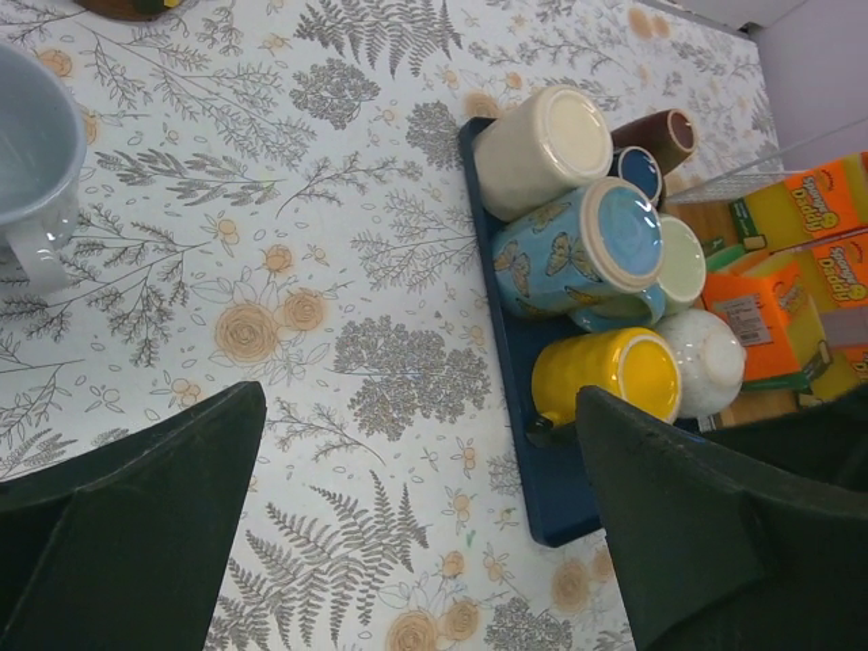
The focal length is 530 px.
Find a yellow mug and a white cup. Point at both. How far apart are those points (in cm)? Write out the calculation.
Yellow mug: at (631, 362), depth ~ 38.8 cm
White cup: at (547, 149), depth ~ 38.1 cm
Gap in the image plane ~ 16.6 cm
Depth gap = 38.8 - 38.1 = 0.7 cm
Straight-line distance = sqrt(gap in the image plane**2 + depth gap**2) = sqrt(16.6**2 + 0.7**2) = 16.6 cm
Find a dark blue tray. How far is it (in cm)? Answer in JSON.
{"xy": [559, 498], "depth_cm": 44.0}
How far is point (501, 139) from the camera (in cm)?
41.0
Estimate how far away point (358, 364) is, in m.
0.378
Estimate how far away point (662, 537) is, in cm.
9.5
